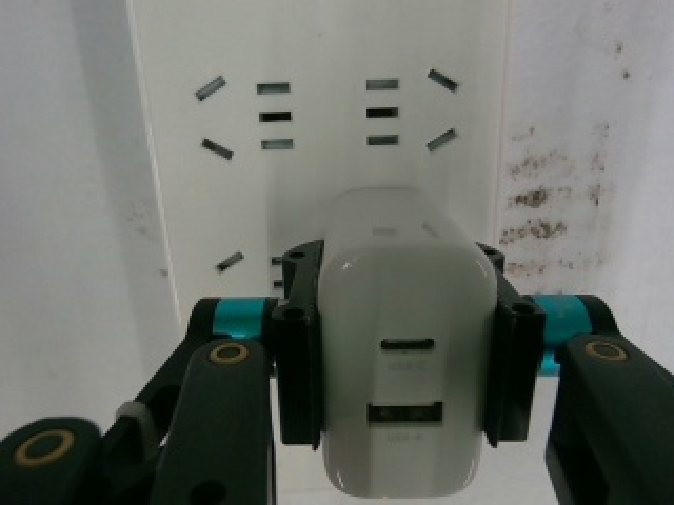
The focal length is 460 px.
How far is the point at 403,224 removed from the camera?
0.079 m

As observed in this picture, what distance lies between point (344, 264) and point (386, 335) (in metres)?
0.014

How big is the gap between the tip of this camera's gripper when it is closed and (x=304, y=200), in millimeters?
28

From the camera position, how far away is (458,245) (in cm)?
7.5

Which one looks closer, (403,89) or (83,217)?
(403,89)

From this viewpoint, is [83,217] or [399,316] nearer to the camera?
[399,316]

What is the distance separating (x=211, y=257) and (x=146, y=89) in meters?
0.042

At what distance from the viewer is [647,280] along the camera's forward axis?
15.5cm

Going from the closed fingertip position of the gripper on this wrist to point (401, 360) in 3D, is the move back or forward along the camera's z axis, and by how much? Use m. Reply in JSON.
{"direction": "back", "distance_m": 0.034}

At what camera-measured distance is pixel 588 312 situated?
85mm

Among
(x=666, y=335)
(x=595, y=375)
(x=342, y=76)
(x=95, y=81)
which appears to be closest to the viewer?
(x=595, y=375)

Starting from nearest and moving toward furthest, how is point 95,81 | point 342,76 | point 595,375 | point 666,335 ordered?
point 595,375 → point 342,76 → point 95,81 → point 666,335

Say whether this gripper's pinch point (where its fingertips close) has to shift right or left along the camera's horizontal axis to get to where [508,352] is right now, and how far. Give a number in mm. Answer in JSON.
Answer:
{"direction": "right", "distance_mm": 20}

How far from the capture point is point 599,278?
15.4 centimetres

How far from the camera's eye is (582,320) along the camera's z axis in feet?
0.274

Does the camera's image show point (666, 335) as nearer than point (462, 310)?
No

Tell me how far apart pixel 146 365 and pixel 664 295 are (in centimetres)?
18.1

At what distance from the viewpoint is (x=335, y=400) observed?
8.2 centimetres

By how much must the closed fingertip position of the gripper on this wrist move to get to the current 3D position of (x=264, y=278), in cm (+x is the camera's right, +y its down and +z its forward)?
(-2.8, -0.2, 0.5)

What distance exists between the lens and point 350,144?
4.29 inches

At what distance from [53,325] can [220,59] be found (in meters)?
0.106

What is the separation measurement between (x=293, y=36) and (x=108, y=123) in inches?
2.55

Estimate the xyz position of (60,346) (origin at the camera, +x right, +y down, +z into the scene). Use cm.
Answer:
(-9.2, 3.1, 15.2)

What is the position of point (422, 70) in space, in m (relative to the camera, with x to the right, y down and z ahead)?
(0.020, -0.042, 0.105)

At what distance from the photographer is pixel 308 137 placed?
0.108m

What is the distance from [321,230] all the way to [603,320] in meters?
0.063

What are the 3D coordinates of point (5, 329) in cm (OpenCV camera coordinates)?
(-10.9, 2.5, 15.0)
